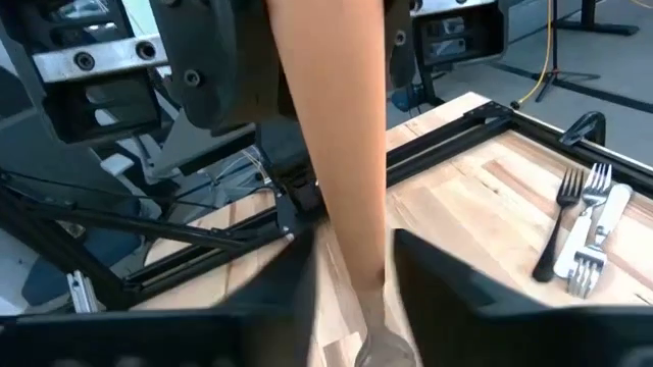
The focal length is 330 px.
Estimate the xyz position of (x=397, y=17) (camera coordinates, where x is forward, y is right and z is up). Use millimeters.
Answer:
(119, 23, 60)

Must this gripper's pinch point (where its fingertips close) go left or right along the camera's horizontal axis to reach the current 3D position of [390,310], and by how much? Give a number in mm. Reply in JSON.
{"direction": "right", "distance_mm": 56}

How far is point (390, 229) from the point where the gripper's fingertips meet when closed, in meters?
0.383

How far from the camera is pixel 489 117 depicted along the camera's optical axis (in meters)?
0.578

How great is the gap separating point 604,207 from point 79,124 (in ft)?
1.568

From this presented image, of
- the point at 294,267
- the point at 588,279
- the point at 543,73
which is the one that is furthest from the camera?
the point at 543,73

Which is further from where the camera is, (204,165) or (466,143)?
(204,165)

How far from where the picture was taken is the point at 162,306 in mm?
531

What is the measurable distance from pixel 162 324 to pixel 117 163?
1.748 meters

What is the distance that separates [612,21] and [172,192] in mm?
3610

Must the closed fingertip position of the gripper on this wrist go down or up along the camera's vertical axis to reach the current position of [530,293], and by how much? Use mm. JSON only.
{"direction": "down", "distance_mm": 94}

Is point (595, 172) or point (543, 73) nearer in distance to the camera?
point (595, 172)

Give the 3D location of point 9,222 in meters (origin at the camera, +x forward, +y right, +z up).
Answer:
(0.438, -0.433, -0.053)

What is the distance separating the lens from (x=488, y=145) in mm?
550

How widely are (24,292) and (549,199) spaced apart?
194.0 centimetres

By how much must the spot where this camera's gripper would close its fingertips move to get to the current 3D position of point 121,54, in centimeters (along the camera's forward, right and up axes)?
(0.9, -8.7, 6.5)

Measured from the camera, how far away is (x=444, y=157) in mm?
559

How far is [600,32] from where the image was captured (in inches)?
99.42

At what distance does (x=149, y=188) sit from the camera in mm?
1998

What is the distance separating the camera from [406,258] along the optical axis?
0.298 feet

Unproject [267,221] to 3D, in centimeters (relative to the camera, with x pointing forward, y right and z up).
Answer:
(59.2, -11.6, -6.9)

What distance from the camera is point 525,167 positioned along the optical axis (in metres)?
0.477

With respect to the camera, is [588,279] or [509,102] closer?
[588,279]

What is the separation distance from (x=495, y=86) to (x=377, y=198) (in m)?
2.761

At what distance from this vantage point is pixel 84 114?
0.129 meters

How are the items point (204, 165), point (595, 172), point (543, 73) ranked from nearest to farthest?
point (595, 172) < point (204, 165) < point (543, 73)

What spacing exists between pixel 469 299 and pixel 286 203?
1.747 ft
